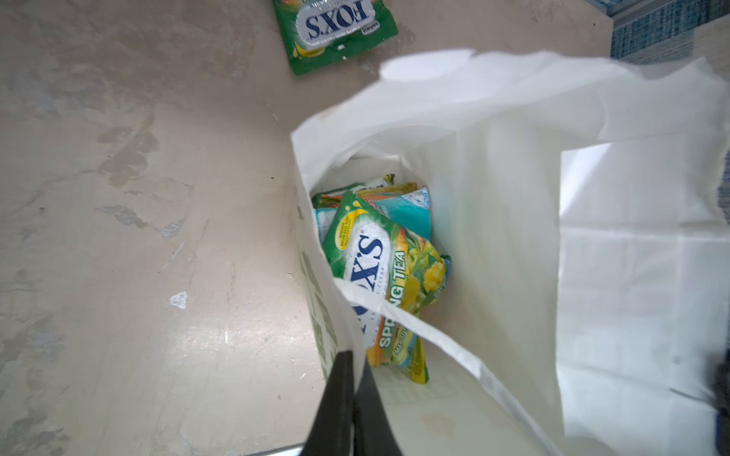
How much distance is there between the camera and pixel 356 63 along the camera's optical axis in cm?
33.1

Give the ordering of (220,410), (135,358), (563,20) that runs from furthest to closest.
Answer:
(563,20), (220,410), (135,358)

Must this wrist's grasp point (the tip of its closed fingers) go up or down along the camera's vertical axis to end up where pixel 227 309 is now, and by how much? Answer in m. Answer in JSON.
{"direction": "down", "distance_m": 0.043}

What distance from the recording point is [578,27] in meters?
0.491

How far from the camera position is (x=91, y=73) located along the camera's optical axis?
0.785 ft

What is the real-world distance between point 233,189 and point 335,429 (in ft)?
0.886

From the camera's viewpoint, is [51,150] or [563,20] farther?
[563,20]

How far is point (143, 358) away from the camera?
26.2cm

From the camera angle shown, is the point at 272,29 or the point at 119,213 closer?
the point at 119,213

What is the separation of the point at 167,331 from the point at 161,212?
11.7 centimetres

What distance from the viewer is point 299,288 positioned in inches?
12.41

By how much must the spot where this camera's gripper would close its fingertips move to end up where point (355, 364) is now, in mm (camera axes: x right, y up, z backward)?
(2, 7, 11)

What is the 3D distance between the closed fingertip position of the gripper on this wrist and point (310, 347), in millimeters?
254

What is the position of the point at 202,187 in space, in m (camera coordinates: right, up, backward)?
(-0.159, 0.033, -0.274)

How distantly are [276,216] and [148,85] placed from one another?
0.174m

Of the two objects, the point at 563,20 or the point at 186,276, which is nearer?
the point at 186,276

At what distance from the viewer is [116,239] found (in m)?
0.250

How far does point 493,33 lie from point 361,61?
9.86 inches

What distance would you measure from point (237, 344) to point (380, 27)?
39.1 centimetres

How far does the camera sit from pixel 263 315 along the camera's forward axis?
30.1 cm

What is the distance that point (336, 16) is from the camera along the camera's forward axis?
29.1 cm

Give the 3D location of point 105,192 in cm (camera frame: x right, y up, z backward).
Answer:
(-23.7, 2.5, -24.6)

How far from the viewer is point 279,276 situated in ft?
1.005

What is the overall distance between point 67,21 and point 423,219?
1.214 feet

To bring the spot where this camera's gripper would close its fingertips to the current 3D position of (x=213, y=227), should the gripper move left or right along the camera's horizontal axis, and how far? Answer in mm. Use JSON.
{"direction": "left", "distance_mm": 150}

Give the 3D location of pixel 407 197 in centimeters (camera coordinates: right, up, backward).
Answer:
(5.5, 2.1, -24.6)

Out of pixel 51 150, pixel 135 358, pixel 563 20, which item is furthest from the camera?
pixel 563 20
